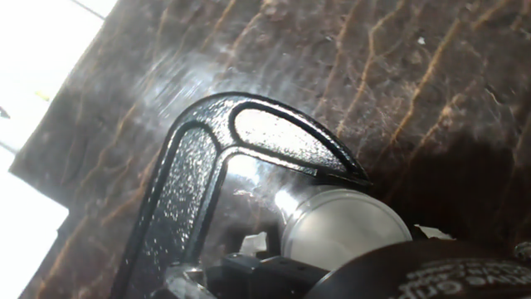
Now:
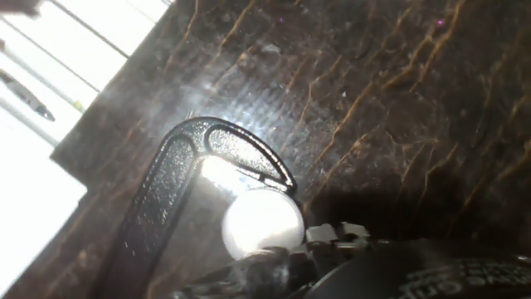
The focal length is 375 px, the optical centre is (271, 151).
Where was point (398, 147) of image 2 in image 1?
[504, 109]
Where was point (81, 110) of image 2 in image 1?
[48, 100]
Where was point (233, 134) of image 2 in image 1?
[270, 113]
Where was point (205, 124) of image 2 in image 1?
[227, 103]
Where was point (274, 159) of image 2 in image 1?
[335, 145]
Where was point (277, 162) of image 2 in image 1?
[340, 149]
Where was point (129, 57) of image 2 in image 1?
[105, 18]
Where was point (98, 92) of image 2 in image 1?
[68, 73]
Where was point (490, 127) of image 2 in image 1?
out of view
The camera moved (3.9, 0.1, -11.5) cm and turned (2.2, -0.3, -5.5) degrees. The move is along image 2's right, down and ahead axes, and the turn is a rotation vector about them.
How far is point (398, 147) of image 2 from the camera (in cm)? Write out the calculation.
In image 1: (504, 109)
Lens distortion: small
Without the rotation = (504, 109) rotated by (-2.2, 0.3, 5.5) degrees = (508, 146)
Parallax in x = 508 − 398 = 110 px
Pixels from centre = 508 − 271 = 237 px
Depth = (focal length × move right − pixels from centre × move ahead) ÷ parallax = (375 × 3.9 − 237 × (-11.5)) ÷ 110 = (1462.5 − (-2725.5)) ÷ 110 = 4188 ÷ 110 = 38.1 cm
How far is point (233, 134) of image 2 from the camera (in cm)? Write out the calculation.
In image 1: (270, 113)
Lens distortion: small
Without the rotation = (270, 113) rotated by (-2.2, 0.3, 5.5) degrees = (275, 128)
Parallax in x = 275 − 233 = 42 px
Pixels from centre = 275 − 271 = 4 px
Depth = (focal length × move right − pixels from centre × move ahead) ÷ parallax = (375 × 3.9 − 4 × (-11.5)) ÷ 42 = (1462.5 − (-46)) ÷ 42 = 1508.5 ÷ 42 = 35.9 cm
